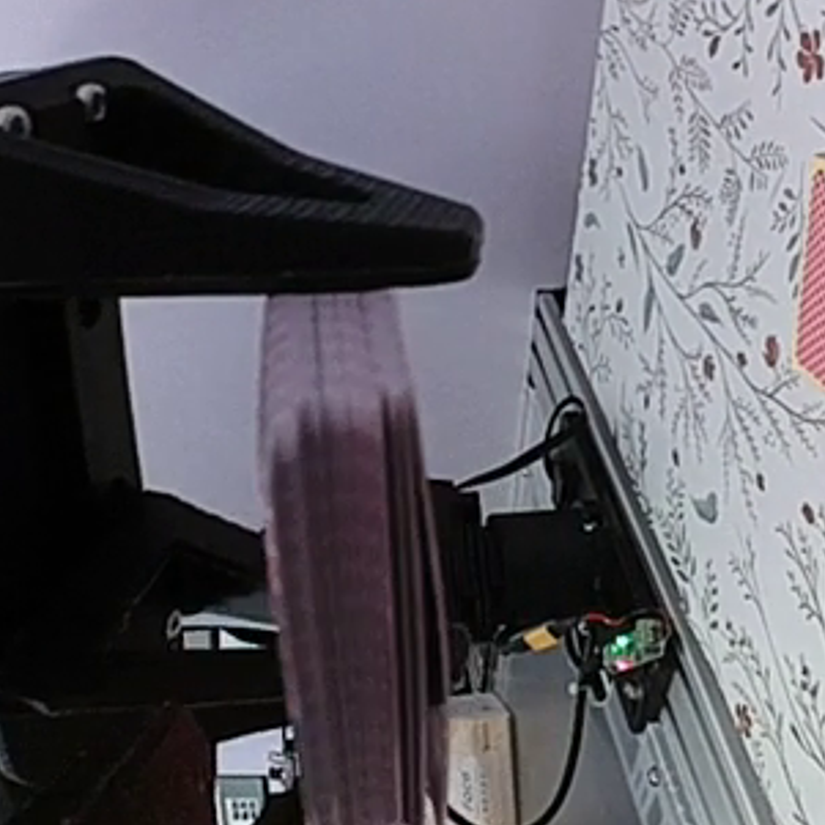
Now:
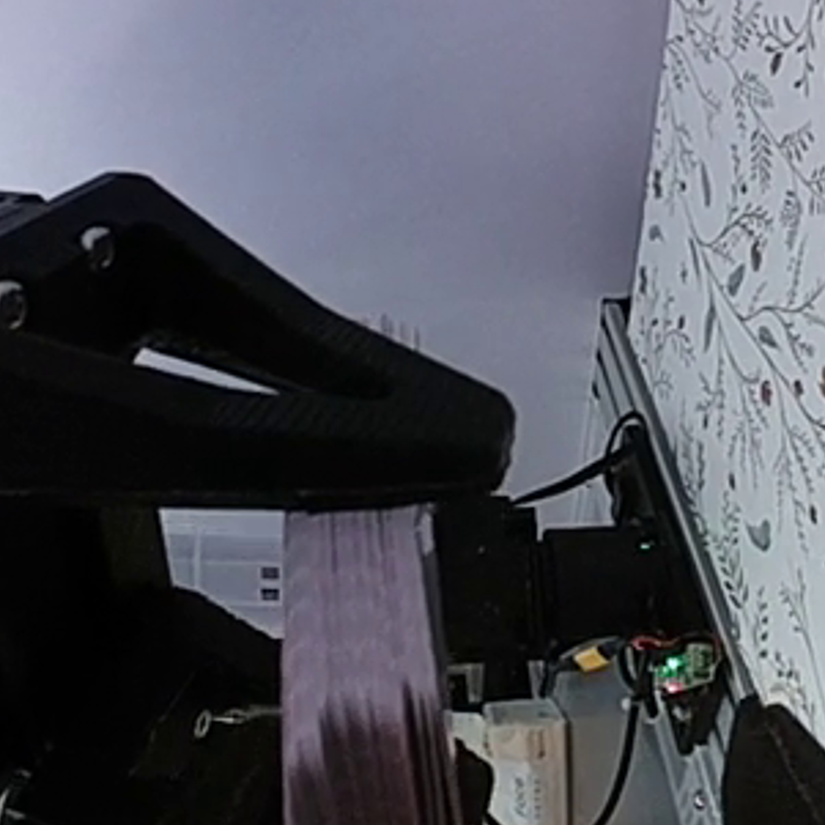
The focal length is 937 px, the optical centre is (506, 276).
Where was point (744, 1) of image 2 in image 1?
out of view
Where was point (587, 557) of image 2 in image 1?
[531, 541]
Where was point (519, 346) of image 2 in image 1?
[455, 338]
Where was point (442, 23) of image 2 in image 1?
[379, 16]
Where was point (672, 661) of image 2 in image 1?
[622, 639]
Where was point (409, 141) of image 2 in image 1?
[346, 133]
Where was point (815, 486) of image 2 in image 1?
[761, 454]
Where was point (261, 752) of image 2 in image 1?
on the gripper
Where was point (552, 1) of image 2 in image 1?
out of view
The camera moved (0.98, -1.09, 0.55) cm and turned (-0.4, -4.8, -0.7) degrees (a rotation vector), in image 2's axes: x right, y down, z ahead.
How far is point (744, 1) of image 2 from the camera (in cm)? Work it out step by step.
Match in image 1: out of view, so can't triangulate
Depth ~ 38.3 cm
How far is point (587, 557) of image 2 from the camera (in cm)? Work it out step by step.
Match in image 1: (531, 541)
Lens distortion: too large to triangulate
Depth ~ 47.2 cm
